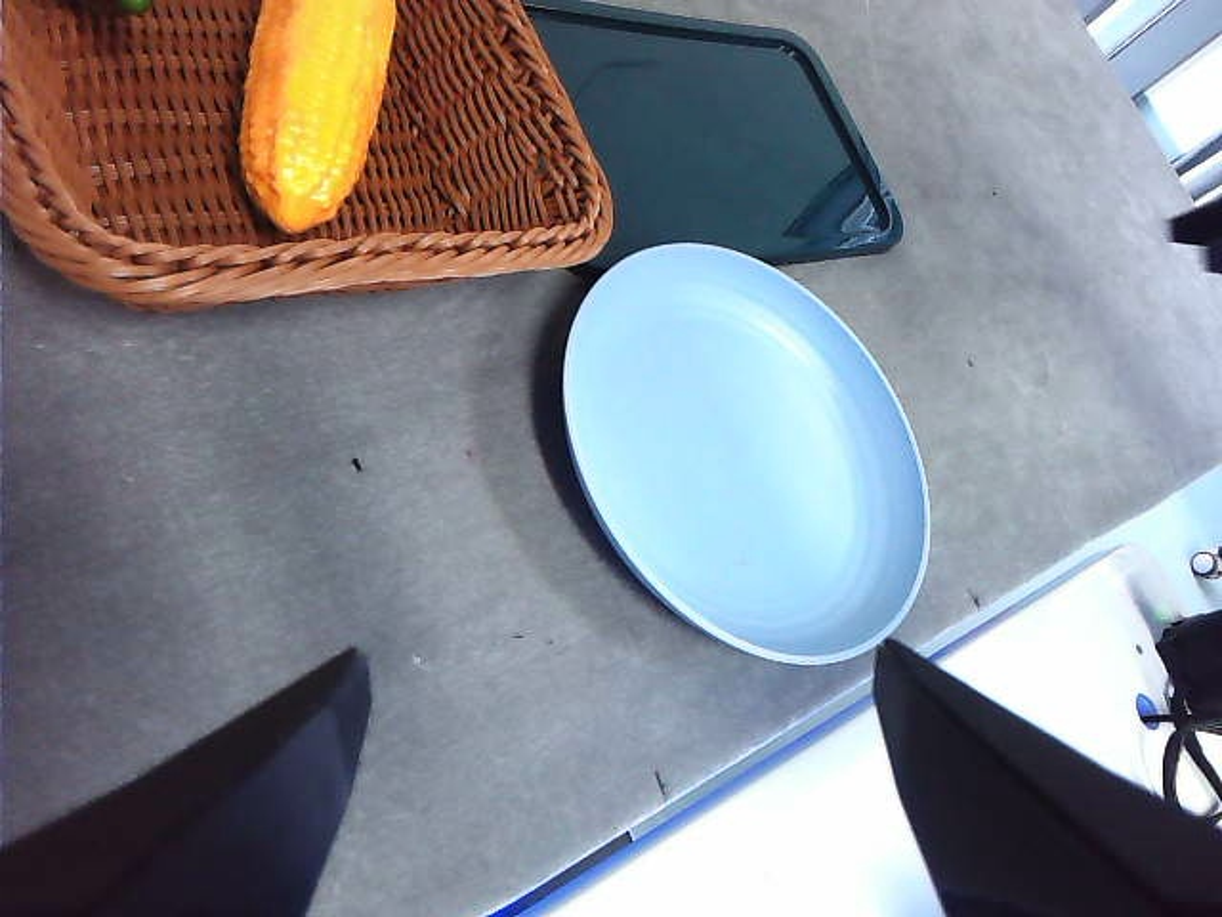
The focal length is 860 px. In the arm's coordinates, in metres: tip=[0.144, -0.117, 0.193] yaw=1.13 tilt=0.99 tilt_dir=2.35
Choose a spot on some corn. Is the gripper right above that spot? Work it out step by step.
Corn: at (314, 98)
Where the gripper would land: (343, 839)
Error right in the picture ≈ -0.062 m
Error up in the picture ≈ 0.215 m
Picture right, in the arm's axes = (cos(yaw), sin(yaw)) = (cos(1.13), sin(1.13)) = (0.427, 0.904)
Picture up, in the arm's axes = (-sin(yaw), cos(yaw)) = (-0.904, 0.427)
Move = error right · picture right + error up · picture up = -0.062 · (0.427, 0.904) + 0.215 · (-0.904, 0.427) = (-0.221, 0.036) m
Target = tip + move = (0.144, -0.117) + (-0.221, 0.036) = (-0.077, -0.081) m
Distance to move = √((-0.221)² + 0.036²) = 0.224 m
Lined up (within 0.02 m)? 0.224 ≥ 0.02, so no
